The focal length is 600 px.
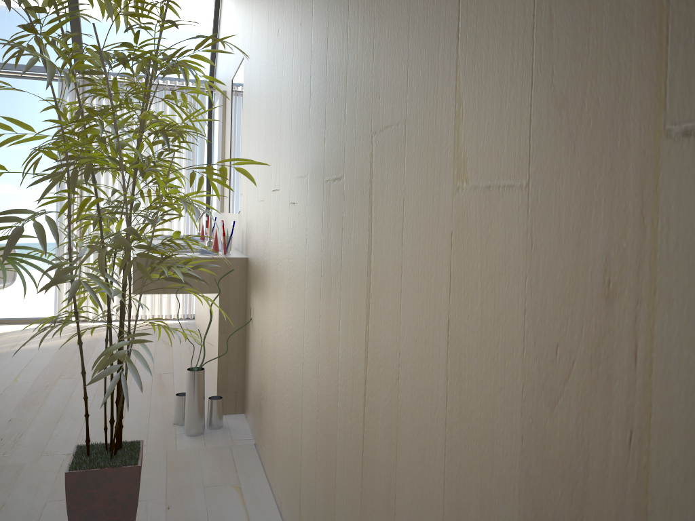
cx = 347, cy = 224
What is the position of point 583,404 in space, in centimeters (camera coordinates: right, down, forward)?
(23, 17, 58)

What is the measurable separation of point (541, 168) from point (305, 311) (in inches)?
46.0

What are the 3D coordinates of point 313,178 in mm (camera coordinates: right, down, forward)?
(-92, -126, 1654)

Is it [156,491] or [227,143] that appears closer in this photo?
[156,491]

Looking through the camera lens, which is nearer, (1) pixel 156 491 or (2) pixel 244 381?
(1) pixel 156 491

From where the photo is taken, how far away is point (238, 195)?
343cm

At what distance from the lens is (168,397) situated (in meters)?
3.18

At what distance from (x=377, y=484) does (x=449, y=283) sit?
19.4 inches

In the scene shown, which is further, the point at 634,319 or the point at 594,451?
the point at 594,451

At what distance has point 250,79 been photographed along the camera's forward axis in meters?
3.01

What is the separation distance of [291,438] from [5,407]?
1.88 meters

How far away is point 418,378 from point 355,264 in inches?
14.8

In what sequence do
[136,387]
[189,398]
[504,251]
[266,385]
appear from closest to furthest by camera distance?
1. [504,251]
2. [266,385]
3. [189,398]
4. [136,387]

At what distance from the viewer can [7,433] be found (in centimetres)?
263

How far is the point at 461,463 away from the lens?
0.81 metres

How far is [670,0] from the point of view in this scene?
1.59 feet

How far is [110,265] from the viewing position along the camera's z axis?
197cm

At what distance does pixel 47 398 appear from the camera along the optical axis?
123 inches

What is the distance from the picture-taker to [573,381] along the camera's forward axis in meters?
0.59

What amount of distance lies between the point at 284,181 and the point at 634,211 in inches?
64.3

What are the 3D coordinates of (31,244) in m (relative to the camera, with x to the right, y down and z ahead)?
(-7.49, 0.48, 14.24)

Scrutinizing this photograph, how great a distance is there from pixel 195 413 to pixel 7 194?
1355 cm

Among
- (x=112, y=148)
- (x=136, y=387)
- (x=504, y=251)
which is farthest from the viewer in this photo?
(x=136, y=387)
